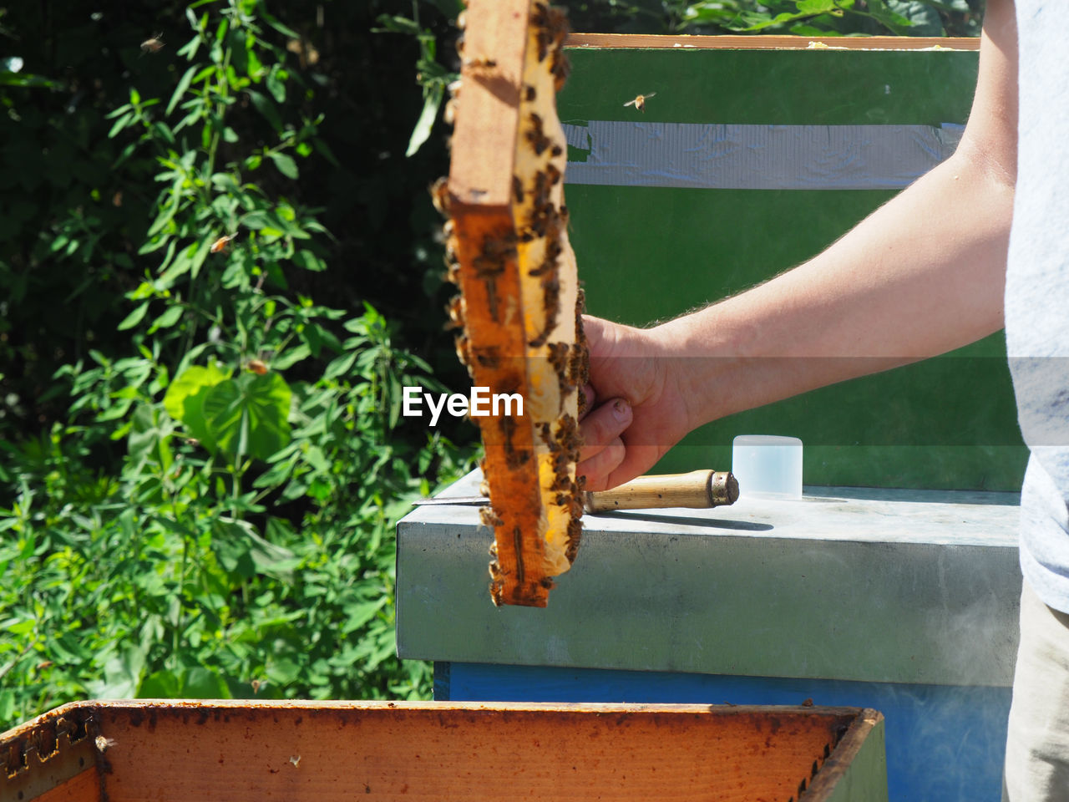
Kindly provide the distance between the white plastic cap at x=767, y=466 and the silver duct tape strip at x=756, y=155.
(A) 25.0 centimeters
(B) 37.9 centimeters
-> A
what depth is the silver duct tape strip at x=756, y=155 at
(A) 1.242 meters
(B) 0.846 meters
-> A
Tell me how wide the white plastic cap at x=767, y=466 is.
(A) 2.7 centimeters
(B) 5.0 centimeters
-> B
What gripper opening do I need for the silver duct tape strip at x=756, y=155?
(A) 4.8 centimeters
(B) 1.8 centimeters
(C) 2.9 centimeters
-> A
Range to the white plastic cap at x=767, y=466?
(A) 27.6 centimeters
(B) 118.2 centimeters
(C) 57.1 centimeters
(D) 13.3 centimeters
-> B
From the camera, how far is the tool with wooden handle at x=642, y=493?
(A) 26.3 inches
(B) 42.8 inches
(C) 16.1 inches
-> B
